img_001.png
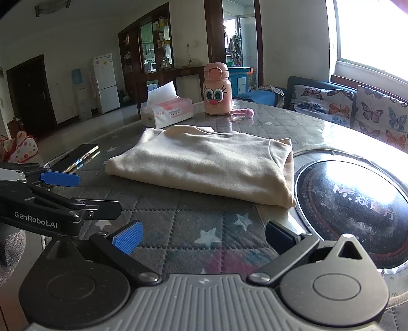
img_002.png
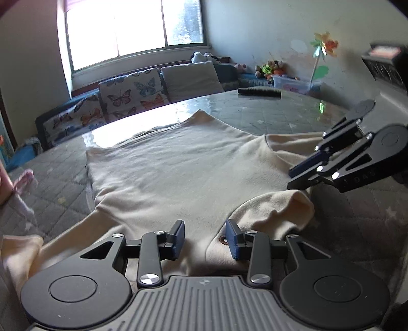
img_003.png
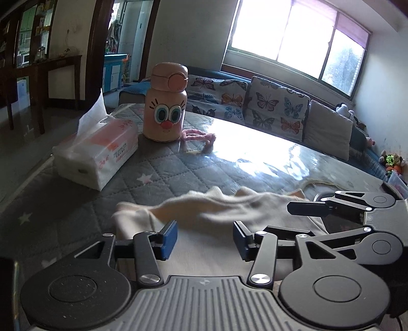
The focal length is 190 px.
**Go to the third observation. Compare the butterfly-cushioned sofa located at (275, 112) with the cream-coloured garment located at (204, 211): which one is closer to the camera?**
cream-coloured garment

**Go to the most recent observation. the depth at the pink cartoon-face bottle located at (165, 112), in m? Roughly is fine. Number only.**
0.3

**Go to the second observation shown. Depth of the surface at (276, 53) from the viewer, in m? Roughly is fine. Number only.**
1.6

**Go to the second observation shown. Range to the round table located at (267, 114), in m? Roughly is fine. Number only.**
0.4

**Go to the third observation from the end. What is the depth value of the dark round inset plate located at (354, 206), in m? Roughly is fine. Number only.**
0.2

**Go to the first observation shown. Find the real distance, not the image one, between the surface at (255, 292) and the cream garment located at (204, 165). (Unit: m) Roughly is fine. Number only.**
0.2

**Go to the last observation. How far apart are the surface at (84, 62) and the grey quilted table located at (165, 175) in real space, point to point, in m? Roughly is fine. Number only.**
2.5

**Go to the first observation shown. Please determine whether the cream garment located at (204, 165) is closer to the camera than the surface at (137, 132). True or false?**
true

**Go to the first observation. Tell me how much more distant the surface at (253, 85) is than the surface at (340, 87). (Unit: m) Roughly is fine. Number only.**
2.3

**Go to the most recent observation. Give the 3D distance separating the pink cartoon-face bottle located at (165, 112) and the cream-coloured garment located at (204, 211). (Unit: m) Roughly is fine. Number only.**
0.2

